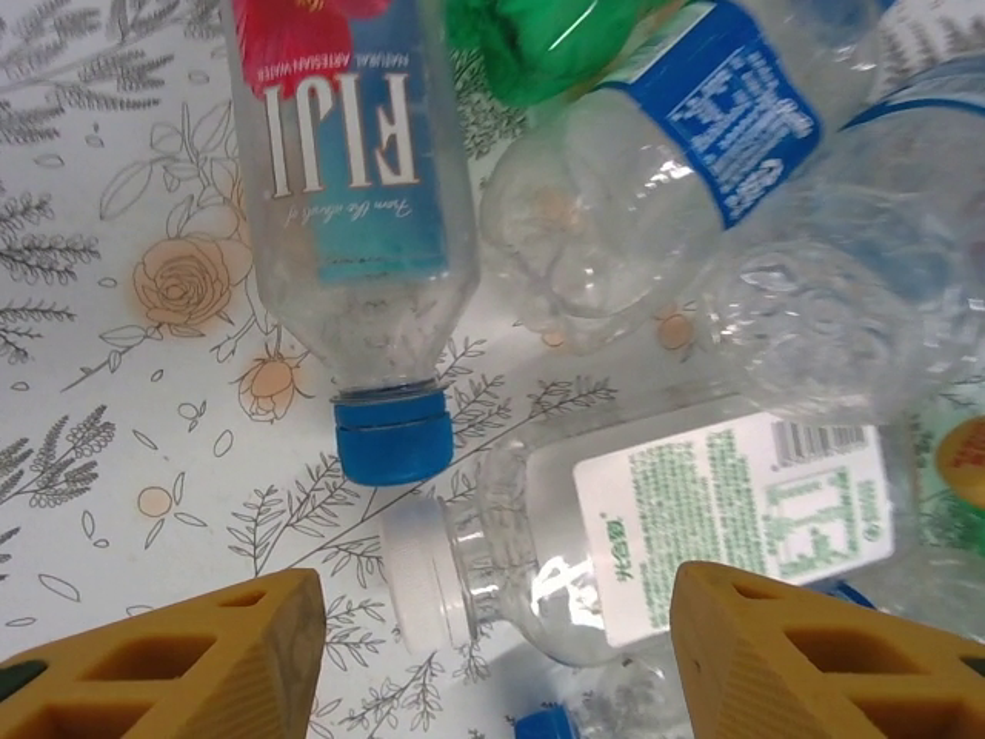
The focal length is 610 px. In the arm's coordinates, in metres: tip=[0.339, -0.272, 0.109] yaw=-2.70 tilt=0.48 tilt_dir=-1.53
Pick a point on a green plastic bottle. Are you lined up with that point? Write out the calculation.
Green plastic bottle: pixel (531, 37)
Spot straight below the gripper: (443, 492)
Error right in the image: about 0.023 m
Error up in the image: about 0.121 m
Image right, in the arm's axes = (cos(yaw), sin(yaw)) = (cos(-2.70), sin(-2.70)) = (-0.904, -0.427)
Image up, in the arm's axes = (-sin(yaw), cos(yaw)) = (0.427, -0.904)
Move = error right * image right + error up * image up = 0.023 * (-0.904, -0.427) + 0.121 * (0.427, -0.904) = (0.031, -0.119) m
New position = tip + move = (0.339, -0.272) + (0.031, -0.119) = (0.370, -0.391) m
Length of the move = sqrt(0.031^2 + (-0.119)^2) = 0.123 m
Lined up (within 0.02 m)? 0.123 >= 0.02, so no
